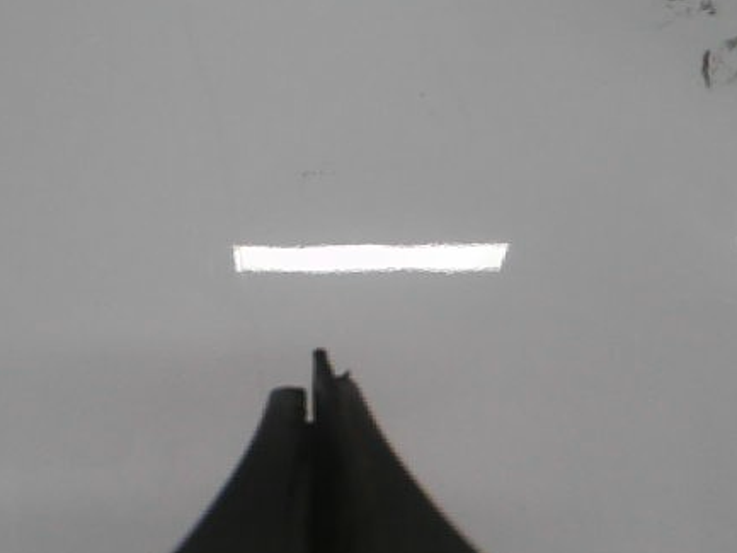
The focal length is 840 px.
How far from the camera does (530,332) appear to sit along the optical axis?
32.9cm

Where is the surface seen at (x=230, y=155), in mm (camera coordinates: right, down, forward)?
(-53, -47, 320)

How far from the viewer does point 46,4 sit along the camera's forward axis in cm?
31.7

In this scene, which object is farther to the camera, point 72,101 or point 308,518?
point 72,101

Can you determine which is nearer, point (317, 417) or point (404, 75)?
point (317, 417)

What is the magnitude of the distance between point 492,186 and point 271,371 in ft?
0.367

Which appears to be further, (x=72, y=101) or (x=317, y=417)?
(x=72, y=101)

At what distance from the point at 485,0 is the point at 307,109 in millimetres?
85

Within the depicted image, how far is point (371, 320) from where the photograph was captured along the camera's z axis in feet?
1.059

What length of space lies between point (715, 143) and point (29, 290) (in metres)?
0.272

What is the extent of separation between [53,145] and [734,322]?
27.1 cm

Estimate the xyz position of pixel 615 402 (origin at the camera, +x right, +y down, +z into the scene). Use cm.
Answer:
(9.3, 4.7, 33.1)

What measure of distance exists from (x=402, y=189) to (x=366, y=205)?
0.050ft

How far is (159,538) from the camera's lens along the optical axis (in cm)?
31.2

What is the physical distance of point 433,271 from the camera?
326 mm

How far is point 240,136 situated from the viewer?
1.054 feet

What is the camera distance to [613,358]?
0.332 metres

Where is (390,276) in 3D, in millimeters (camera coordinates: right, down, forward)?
(8, 0, 324)

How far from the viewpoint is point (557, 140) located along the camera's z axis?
0.334 meters

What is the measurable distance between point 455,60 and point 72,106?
0.498 ft

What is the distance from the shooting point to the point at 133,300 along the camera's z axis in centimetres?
31.4
